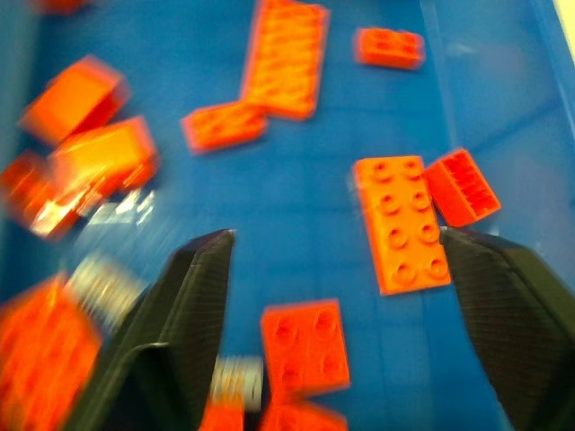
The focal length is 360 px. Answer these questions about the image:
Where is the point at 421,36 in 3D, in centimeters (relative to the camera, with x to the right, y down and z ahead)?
(8.2, -10.6, 21.0)

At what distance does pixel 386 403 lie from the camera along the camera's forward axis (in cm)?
14.7

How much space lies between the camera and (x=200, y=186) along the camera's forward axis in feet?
0.531

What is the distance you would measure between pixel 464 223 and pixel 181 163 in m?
0.133

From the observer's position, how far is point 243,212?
6.39 inches

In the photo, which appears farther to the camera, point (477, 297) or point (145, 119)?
point (145, 119)

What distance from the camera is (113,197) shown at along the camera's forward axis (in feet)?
0.502

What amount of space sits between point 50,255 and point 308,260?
0.349 feet

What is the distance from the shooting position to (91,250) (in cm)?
14.5

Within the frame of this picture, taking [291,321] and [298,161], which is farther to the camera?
[298,161]

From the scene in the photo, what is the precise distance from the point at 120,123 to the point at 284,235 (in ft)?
0.301

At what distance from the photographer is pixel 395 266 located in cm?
15.8

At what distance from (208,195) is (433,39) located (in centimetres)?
15.9

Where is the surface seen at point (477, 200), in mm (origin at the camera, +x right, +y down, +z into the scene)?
(88, -6, 160)

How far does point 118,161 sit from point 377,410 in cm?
14.9

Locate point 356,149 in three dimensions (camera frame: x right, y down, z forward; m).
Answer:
(0.037, -0.034, 0.184)

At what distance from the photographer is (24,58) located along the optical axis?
159 mm

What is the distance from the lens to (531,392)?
6.6 cm

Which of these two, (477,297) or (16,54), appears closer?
(477,297)

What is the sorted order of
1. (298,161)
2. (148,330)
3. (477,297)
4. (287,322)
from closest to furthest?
(148,330), (477,297), (287,322), (298,161)

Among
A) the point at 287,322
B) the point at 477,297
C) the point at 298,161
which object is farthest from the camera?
the point at 298,161

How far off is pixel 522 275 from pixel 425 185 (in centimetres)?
11.2

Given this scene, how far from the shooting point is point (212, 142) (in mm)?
163
